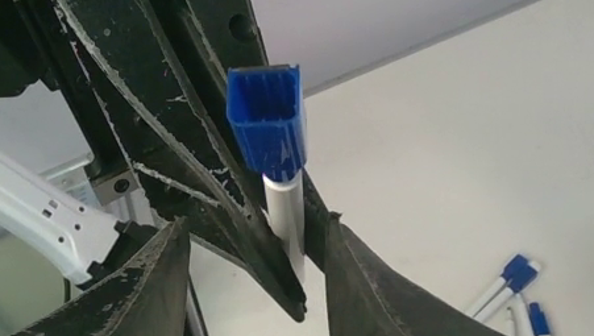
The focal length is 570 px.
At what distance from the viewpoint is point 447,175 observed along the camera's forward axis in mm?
699

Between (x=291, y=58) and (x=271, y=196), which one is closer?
(x=271, y=196)

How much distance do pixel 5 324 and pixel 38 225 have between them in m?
0.27

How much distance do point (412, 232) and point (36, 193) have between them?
0.40 m

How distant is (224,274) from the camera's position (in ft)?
2.16

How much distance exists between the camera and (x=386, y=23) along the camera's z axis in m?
0.87

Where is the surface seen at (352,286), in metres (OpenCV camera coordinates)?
(0.010, 0.022, 0.105)

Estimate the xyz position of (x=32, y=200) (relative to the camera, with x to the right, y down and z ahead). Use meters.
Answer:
(-0.233, 0.029, 0.485)

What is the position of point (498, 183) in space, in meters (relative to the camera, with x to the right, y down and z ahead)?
(0.234, 0.018, 0.678)

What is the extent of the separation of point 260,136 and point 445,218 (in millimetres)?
581

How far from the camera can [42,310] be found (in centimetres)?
67.4

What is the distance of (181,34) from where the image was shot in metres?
0.17

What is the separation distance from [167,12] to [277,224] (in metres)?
0.07

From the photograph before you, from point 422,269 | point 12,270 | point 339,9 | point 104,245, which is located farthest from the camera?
point 339,9

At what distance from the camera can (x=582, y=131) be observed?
70.6 centimetres

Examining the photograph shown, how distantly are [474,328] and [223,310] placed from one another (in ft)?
1.89

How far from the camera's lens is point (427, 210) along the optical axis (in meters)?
0.67

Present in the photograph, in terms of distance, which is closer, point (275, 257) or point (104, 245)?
point (275, 257)

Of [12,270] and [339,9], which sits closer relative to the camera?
[12,270]

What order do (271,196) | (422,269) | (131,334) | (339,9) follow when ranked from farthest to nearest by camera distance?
(339,9)
(422,269)
(271,196)
(131,334)

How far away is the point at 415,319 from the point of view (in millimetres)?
86

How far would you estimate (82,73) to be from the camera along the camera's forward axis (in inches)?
7.07
